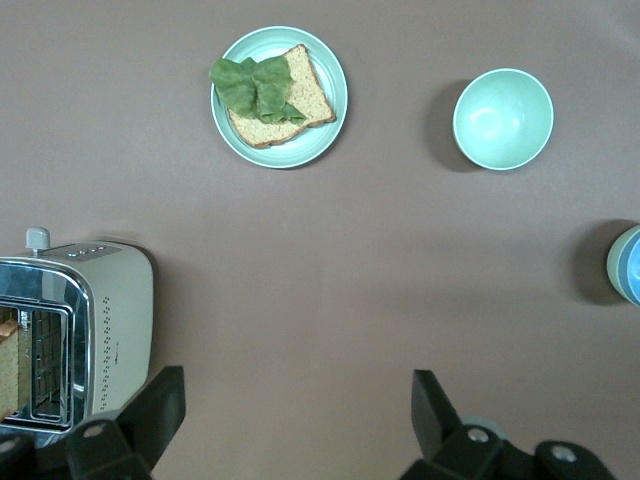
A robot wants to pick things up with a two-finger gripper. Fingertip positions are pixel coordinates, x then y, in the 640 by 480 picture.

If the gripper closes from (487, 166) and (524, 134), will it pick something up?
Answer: No

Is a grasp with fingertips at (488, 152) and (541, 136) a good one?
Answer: No

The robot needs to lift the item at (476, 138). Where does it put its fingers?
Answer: [[496, 127], [513, 173]]

